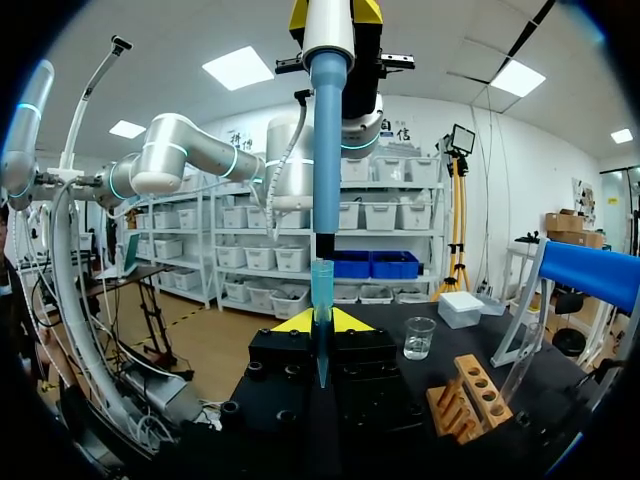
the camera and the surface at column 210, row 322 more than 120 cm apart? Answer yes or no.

yes

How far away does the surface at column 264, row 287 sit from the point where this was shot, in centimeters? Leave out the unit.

215.1

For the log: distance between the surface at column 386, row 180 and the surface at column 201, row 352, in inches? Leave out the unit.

86.0

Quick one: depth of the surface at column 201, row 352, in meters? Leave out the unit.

1.325

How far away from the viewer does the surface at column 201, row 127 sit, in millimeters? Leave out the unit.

2673

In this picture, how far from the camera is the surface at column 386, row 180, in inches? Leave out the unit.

69.8

